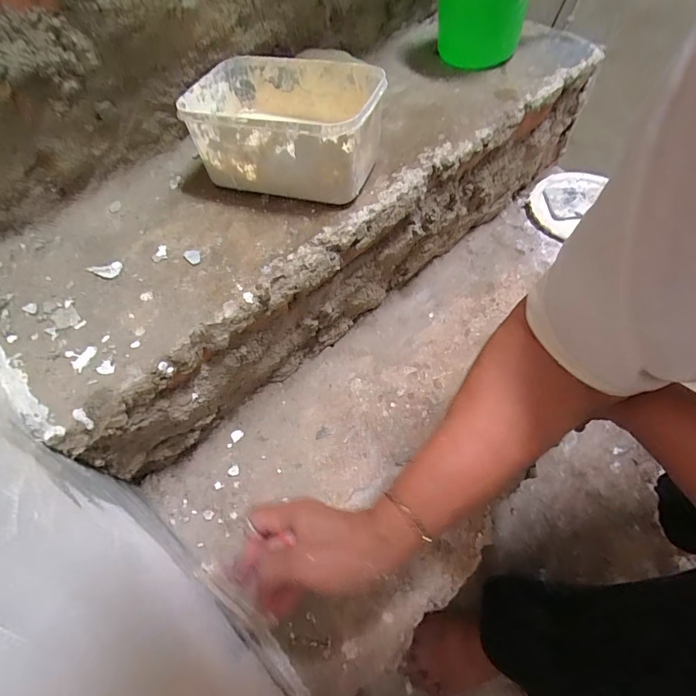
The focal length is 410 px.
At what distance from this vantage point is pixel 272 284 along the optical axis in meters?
0.403

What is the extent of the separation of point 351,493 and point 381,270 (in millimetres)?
284

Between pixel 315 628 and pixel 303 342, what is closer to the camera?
pixel 315 628

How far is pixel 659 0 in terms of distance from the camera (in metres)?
1.229

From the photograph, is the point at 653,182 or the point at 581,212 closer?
the point at 653,182

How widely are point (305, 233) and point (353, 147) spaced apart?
94mm

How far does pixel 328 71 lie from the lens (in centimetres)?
44.6

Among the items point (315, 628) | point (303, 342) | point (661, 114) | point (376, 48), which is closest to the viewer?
point (661, 114)

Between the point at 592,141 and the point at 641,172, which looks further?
the point at 592,141

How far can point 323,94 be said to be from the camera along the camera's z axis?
18.63 inches

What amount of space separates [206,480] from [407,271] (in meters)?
0.393

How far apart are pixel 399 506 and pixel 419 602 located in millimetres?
195

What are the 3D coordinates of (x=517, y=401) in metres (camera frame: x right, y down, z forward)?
(0.126, 0.040, 0.307)

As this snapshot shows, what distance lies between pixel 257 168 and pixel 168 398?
0.807 ft

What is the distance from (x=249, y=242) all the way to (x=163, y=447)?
0.803 feet

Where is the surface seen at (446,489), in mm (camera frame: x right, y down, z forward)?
(72, 104, 303)

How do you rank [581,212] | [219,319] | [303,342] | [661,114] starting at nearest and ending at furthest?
1. [661,114]
2. [219,319]
3. [303,342]
4. [581,212]

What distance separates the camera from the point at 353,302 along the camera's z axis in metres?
0.544

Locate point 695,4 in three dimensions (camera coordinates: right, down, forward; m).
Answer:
(1.062, -1.050, 1.264)

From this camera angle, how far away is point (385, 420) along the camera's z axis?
534mm

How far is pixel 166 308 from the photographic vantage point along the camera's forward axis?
0.380m

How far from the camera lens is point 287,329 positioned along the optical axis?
0.484 m

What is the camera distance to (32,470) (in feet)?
0.882
